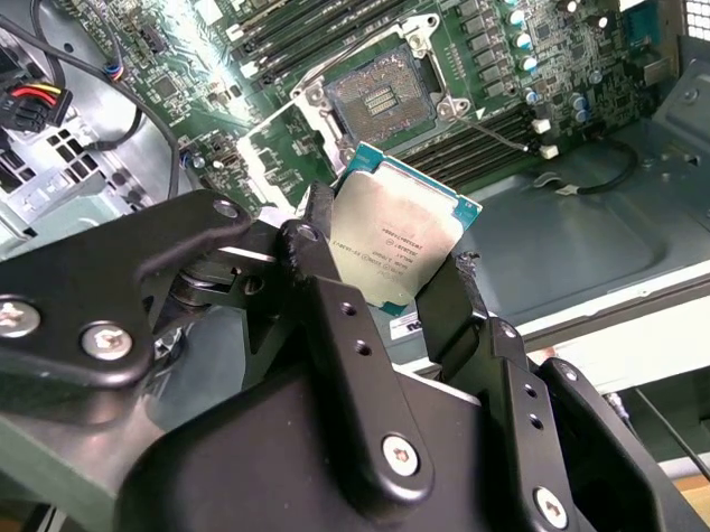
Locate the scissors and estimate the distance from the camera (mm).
No scissors in view, so I can't say.

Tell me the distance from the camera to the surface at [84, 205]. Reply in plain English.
247 mm or so.

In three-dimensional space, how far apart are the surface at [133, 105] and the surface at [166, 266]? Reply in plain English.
Roughly 278 mm in a straight line.

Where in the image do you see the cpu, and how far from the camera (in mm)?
[401, 240], 145 mm

